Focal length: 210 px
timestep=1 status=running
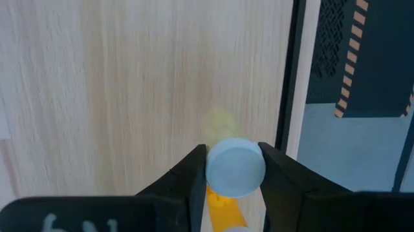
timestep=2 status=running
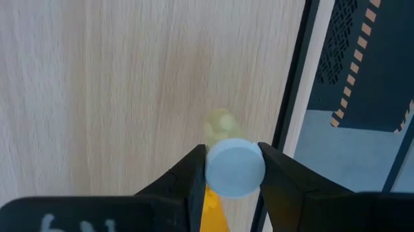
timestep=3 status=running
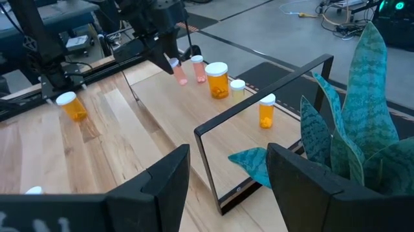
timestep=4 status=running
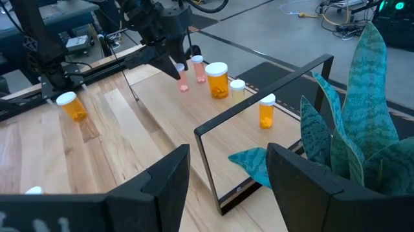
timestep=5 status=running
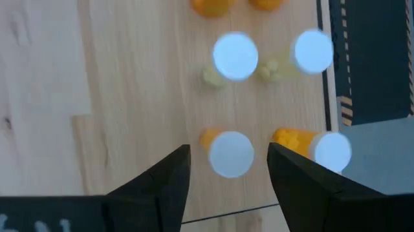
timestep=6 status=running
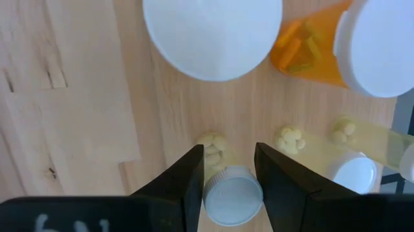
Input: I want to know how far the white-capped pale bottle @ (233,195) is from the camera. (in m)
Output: Close to 0.091 meters.
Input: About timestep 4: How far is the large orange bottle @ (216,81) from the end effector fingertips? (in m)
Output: roughly 0.323 meters
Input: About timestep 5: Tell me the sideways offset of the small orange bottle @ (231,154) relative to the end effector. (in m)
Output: Close to 0.001 meters to the right.
